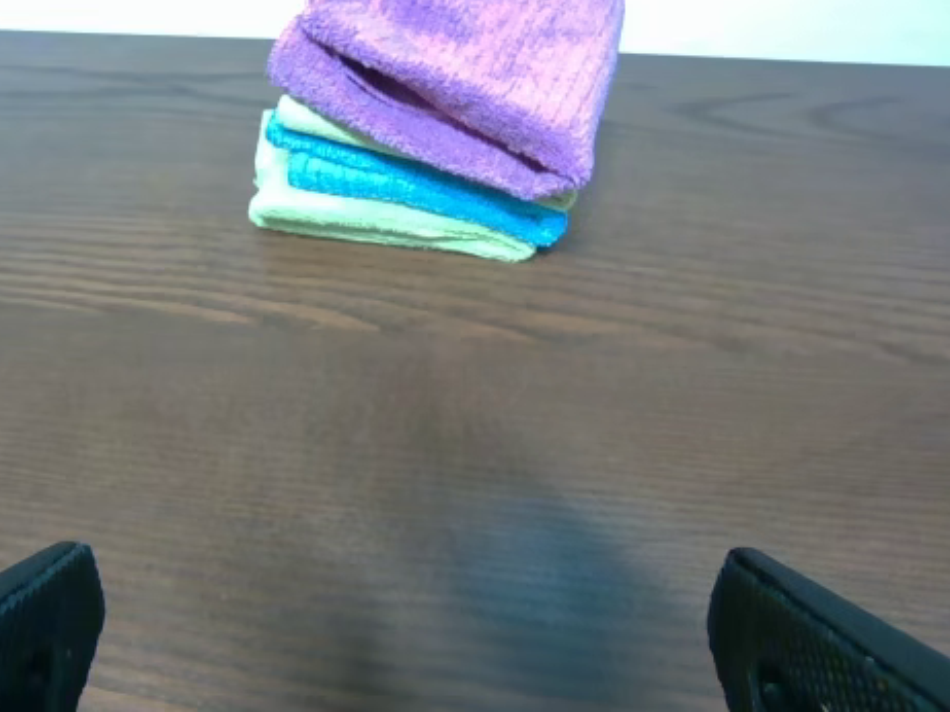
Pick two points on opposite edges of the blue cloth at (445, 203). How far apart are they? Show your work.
Actual size ≈ 14.3 cm
Edges: (289, 153), (555, 239)
Size in pixels = √((555 − 289)² + (239 − 153)²) = 280 px
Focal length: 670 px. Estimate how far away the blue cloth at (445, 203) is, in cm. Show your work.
Distance = focal length × actual size ÷ size in pixels = 670 × 14.3 ÷ 280 = 34.2 cm
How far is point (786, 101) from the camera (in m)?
0.497
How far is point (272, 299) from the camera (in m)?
0.338
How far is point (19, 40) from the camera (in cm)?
57.4
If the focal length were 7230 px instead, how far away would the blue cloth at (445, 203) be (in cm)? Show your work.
Distance = focal length × actual size ÷ size in pixels = 7230 × 14.3 ÷ 280 = 369.2 cm
